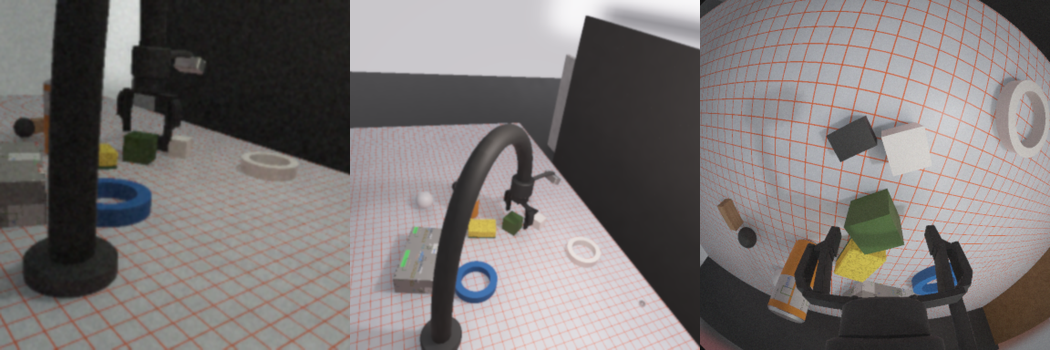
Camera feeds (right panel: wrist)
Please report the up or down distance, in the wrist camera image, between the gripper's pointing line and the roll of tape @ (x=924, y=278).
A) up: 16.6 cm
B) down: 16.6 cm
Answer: B)
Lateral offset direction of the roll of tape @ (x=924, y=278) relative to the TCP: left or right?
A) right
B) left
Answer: A)
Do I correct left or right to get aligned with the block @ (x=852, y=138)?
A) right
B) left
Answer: B)
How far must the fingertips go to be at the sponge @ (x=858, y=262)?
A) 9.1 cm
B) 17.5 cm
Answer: A)
